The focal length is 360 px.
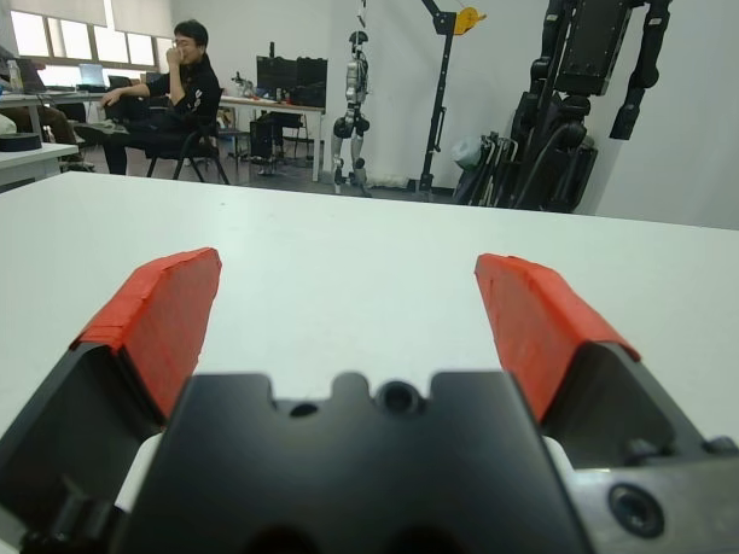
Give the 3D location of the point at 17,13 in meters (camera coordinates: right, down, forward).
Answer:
(-3.528, -2.656, 3.386)

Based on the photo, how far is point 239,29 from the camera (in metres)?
3.926

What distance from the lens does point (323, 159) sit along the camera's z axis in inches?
142.96

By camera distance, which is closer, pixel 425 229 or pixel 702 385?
pixel 702 385

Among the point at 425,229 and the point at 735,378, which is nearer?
the point at 735,378

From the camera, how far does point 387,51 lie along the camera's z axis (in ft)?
11.203

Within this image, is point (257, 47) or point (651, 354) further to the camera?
point (257, 47)

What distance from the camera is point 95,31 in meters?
4.107

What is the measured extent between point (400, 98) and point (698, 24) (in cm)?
216.3

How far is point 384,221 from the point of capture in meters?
0.535

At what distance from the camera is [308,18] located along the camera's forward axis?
374.9cm

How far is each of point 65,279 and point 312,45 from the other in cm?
428.8

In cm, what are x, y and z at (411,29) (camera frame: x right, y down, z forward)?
(36.4, -218.2, 331.9)

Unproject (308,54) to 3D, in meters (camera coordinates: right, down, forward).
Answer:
(-0.640, -2.318, 3.867)

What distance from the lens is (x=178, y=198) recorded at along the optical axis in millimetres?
517

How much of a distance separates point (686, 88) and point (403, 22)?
2.254 meters

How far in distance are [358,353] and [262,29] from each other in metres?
4.628

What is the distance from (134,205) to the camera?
0.468m

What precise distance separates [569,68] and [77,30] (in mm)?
5061

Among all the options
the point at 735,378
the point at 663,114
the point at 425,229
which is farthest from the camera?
the point at 663,114

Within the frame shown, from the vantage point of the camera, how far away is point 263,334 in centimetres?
25.9

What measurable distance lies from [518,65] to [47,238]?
3.791m

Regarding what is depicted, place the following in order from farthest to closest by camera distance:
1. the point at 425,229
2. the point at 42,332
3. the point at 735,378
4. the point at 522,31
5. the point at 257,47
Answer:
the point at 257,47 > the point at 522,31 > the point at 425,229 > the point at 735,378 > the point at 42,332
